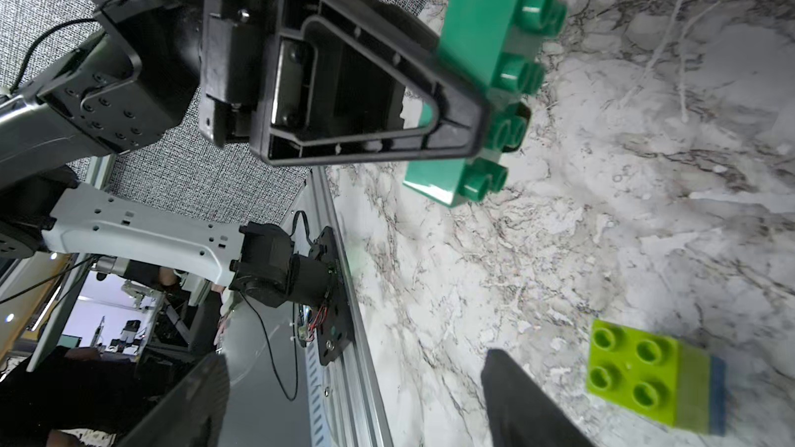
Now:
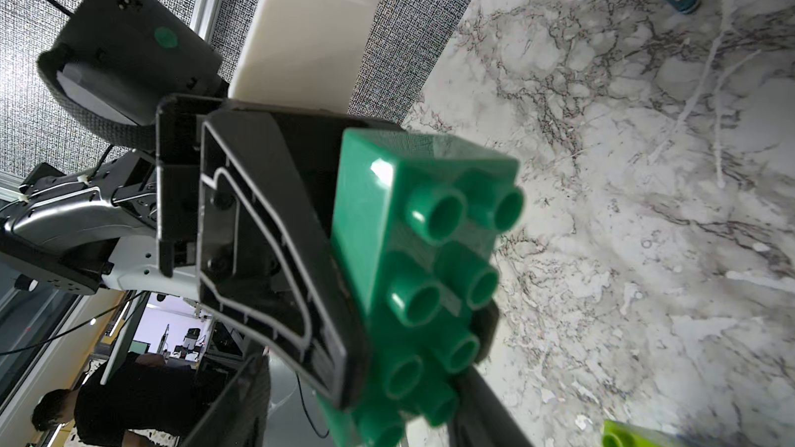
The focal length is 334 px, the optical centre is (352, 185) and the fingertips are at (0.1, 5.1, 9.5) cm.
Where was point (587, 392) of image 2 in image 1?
[561, 316]
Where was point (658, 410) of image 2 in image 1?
[628, 322]
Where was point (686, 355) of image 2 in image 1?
[653, 269]
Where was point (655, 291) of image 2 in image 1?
[626, 218]
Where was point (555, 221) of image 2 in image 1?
[530, 168]
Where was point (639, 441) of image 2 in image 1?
[628, 331]
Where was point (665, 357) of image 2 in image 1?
[634, 274]
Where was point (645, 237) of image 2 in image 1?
[616, 172]
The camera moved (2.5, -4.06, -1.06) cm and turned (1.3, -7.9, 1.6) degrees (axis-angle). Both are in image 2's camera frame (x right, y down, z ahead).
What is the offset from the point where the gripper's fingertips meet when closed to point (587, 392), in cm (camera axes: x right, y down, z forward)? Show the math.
Match in image 1: (561, 316)
Lens distortion: small, but non-square pixels can throw off triangulation
Depth by eye ~ 21.9 cm
Right of the camera ~ 15.4 cm
Down from the camera ~ 12.7 cm
From the fingertips = (right, down, depth) - fingertips = (15.4, 12.7, 21.9) - (0.1, 5.1, 9.5) = (15.3, 7.6, 12.4) cm
Between the fingers? no
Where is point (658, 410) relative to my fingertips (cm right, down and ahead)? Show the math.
Match in image 1: (628, 322)
Lens distortion: small
Without the rotation = (628, 322) rotated by (-1.3, 7.9, -1.6) degrees = (724, 342)
Shift in y = 342 - 410 = -68 px
Pixels from centre = 342 - 185 = 157 px
Depth = (focal length * move down - pixels from centre * move ahead) / shift = (334 * (-4.06) - 157 * (-1.06)) / (-68) = (-1356.04 - (-166.42)) / (-68) = -1189.62 / (-68) = 17.5 cm
Right of the camera ~ 16.1 cm
Down from the camera ~ 11.1 cm
From the fingertips = (right, down, depth) - fingertips = (16.1, 11.1, 17.5) - (0.1, 5.1, 9.5) = (16.0, 6.0, 8.0) cm
Between the fingers? no
